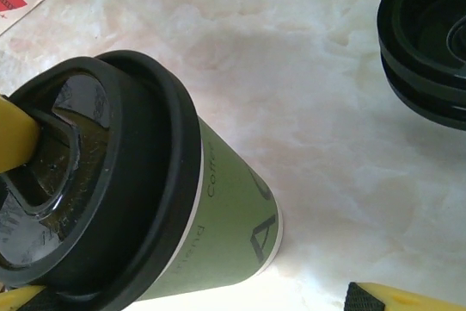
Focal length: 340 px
1. If a person nudged the round black lid near (426, 13) into line with the gripper, toward which side of the image would they nudge it?
left
2. Should the gripper translate right or left in the image frame to decrease separation from the cup near (132, 205)?
left
3. The round black lid near (426, 13) is fixed in place. Closer to the camera or farther from it: which way does the cup near (132, 205) have to go to reach it?
farther
4. Vertical direction only, in the image: which way is the round black lid near (426, 13) from the cup near (132, 205), up or down?
up
